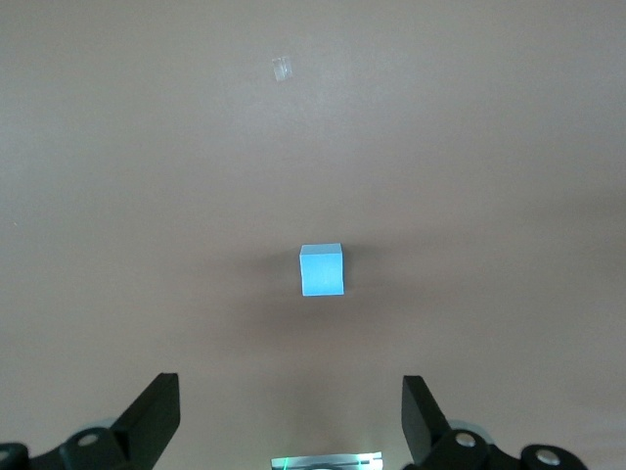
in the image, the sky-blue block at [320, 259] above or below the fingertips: above
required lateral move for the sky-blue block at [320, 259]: right
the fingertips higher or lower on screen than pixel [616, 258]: lower
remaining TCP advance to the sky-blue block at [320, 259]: 36.3 centimeters
